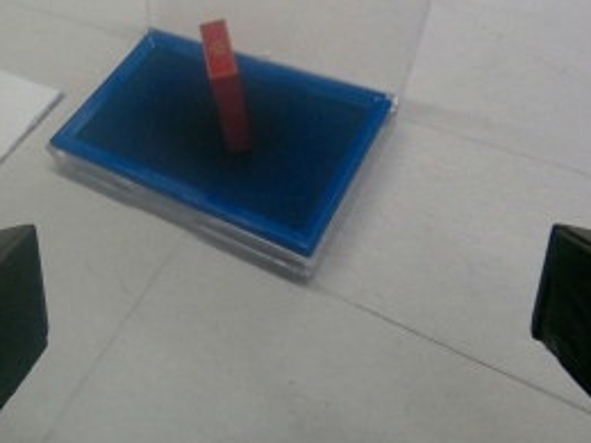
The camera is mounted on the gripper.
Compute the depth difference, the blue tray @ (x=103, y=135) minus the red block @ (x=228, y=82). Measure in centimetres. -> 4.3 centimetres
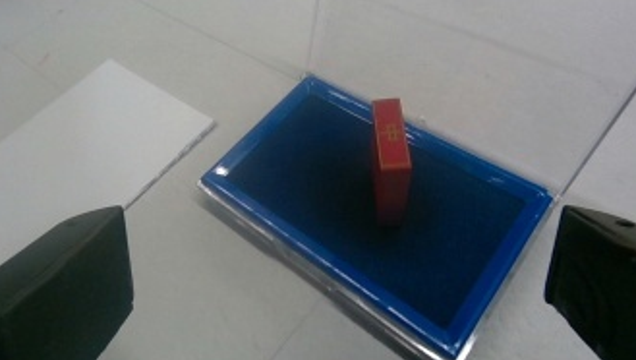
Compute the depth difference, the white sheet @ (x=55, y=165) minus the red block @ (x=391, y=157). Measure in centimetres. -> 9.0 centimetres
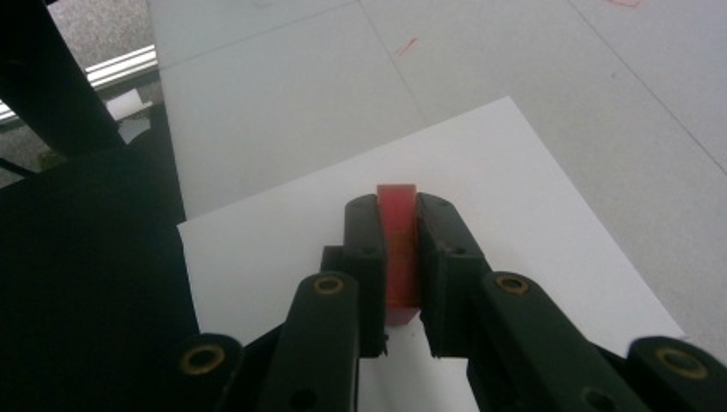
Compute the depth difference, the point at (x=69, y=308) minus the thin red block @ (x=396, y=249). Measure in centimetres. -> 4.2 centimetres
